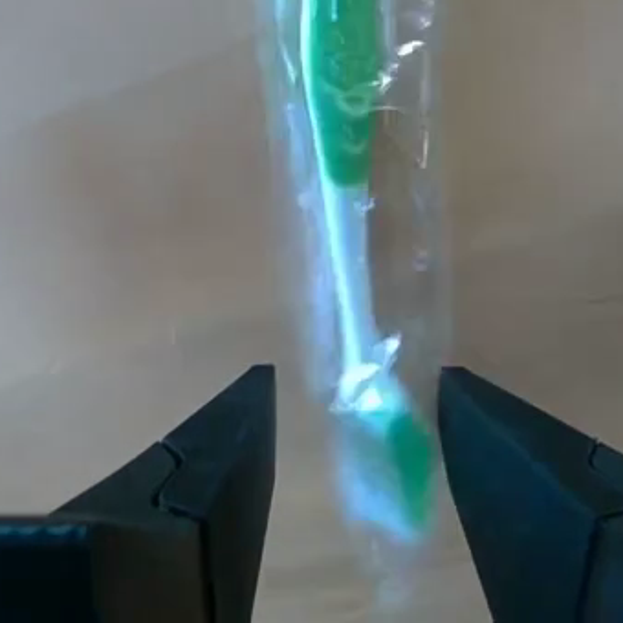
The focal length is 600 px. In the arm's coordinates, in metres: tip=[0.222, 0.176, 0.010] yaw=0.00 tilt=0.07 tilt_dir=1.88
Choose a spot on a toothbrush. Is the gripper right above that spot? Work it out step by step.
Toothbrush: pixel (387, 473)
Where the gripper would land: (352, 393)
Error right in the picture ≈ 0.008 m
Error up in the picture ≈ -0.019 m
Picture right, in the arm's axes = (cos(yaw), sin(yaw)) = (cos(0.00), sin(0.00)) = (1.000, 0.000)
Picture up, in the arm's axes = (-sin(yaw), cos(yaw)) = (0.000, 1.000)
Move = error right × picture right + error up × picture up = 0.008 × (1.000, 0.000) + (-0.019) × (0.000, 1.000) = (0.008, -0.019) m
New position = tip + move = (0.222, 0.176) + (0.008, -0.019) = (0.230, 0.157) m
Length of the move = √(0.008² + (-0.019)²) = 0.021 m
Lined up (within 0.02 m)? 0.021 ≥ 0.02, so no
